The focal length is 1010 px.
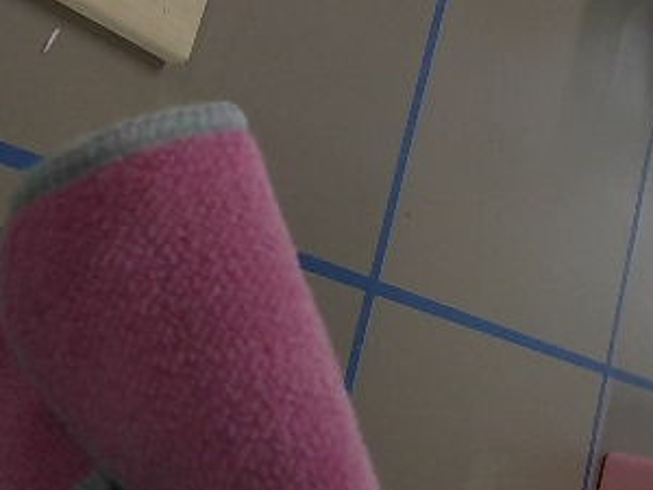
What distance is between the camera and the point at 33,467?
7.85 inches

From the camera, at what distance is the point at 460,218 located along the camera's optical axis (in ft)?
2.568

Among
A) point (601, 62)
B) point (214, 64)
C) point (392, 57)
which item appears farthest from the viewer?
point (601, 62)

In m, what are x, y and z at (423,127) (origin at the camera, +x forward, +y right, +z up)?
(0.731, 0.070, 0.085)

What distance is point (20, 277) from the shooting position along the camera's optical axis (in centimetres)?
16.5

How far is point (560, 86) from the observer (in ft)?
2.885

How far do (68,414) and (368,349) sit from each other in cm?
54.9

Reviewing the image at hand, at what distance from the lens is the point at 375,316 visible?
0.715m

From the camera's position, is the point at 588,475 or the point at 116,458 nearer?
the point at 116,458

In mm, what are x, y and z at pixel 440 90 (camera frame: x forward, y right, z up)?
(742, 84, 114)

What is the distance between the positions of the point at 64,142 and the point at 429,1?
0.325m

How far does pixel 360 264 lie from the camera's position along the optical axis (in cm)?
69.5

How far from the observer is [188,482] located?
6.22 inches

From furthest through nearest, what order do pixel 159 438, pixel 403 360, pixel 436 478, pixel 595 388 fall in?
pixel 595 388 → pixel 436 478 → pixel 403 360 → pixel 159 438

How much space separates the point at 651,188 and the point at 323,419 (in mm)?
953

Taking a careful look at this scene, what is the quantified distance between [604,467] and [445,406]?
30.5cm

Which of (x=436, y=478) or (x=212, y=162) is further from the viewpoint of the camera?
(x=436, y=478)

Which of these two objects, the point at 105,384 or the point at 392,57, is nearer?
the point at 105,384

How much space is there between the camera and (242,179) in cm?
16.2

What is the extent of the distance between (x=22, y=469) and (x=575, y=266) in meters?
0.790

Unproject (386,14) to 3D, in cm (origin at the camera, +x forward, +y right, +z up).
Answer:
(68.2, 4.1, 15.8)

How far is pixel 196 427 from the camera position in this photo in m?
0.155

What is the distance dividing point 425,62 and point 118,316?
0.595m
